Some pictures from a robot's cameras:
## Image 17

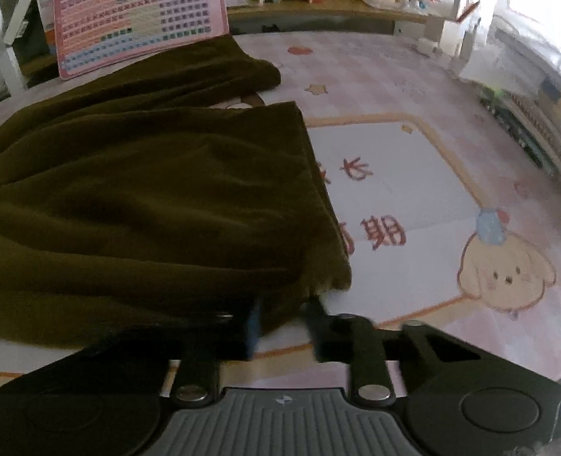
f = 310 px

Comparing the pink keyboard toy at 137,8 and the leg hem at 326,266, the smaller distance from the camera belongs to the leg hem.
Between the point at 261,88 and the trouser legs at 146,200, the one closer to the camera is the trouser legs at 146,200.
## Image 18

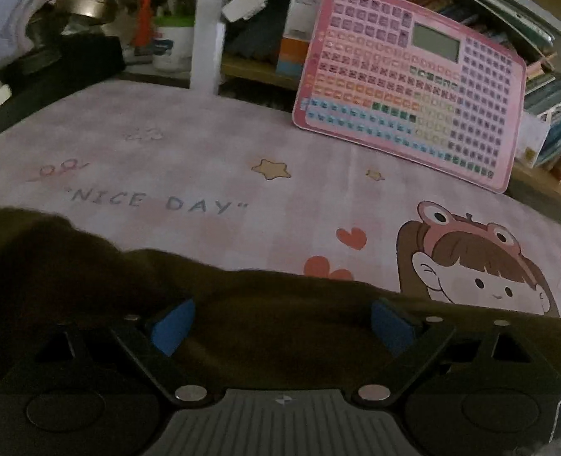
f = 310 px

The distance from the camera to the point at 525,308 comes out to 20.1cm.
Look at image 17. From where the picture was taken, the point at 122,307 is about 14.2cm away.
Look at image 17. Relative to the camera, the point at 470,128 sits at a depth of 28.7cm.
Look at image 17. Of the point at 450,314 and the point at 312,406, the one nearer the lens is the point at 312,406.
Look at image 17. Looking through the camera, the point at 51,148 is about 22.9cm away.
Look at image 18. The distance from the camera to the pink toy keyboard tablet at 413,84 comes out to 32.8cm.
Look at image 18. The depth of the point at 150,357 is 6.8cm.
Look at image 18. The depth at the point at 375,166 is 32.3cm.
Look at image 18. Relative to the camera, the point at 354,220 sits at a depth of 24.6cm.
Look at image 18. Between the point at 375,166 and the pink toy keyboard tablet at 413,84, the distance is 12.4cm.
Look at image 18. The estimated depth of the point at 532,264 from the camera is 25.0cm.
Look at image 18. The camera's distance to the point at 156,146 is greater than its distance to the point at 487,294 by 7.1cm.
